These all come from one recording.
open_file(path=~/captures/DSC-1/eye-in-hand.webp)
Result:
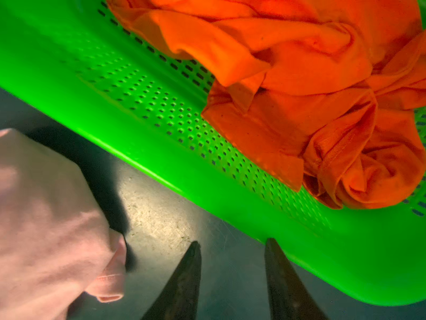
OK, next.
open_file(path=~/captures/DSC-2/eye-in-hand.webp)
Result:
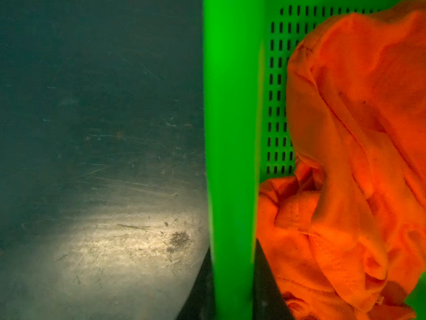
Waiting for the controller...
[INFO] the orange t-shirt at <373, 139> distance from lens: 11.0 centimetres.
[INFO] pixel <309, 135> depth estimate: 11.5 centimetres.
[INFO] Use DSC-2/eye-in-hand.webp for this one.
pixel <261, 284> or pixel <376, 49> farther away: Pixel <376, 49>.
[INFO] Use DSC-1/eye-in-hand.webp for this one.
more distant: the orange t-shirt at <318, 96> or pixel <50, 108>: The orange t-shirt at <318, 96>.
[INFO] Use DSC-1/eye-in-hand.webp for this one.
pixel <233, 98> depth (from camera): 13.8 centimetres.
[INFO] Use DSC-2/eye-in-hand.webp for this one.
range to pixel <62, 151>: 15.1 centimetres.
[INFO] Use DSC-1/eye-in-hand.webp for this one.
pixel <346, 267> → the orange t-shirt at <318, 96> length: 11.1 centimetres.
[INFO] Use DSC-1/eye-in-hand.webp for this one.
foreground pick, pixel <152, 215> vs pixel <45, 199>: Pixel <45, 199>.
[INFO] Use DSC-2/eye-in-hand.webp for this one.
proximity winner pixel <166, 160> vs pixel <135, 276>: Pixel <166, 160>.
